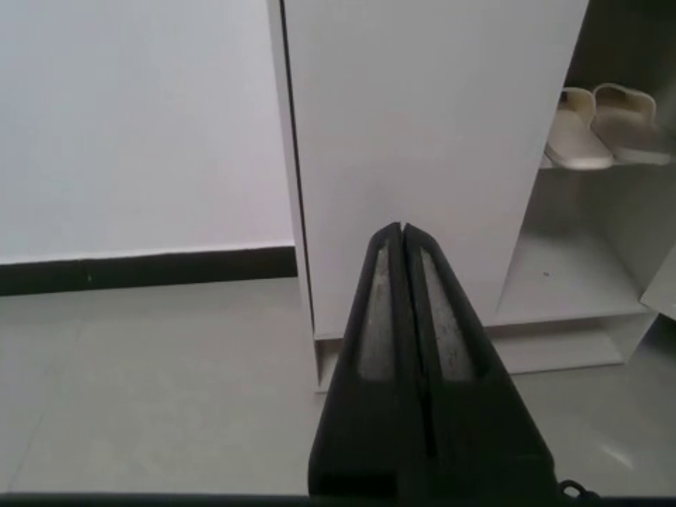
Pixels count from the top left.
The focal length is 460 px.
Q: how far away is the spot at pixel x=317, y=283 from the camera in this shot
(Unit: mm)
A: 521 millimetres
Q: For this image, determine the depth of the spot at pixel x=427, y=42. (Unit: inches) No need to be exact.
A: 14 inches
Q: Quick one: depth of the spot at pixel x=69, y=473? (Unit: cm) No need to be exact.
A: 64 centimetres
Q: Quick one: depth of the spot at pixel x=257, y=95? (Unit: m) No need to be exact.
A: 0.67 metres
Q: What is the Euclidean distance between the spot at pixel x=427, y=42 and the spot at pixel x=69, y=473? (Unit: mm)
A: 688 millimetres
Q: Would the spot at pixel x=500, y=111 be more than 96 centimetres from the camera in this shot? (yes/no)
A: no
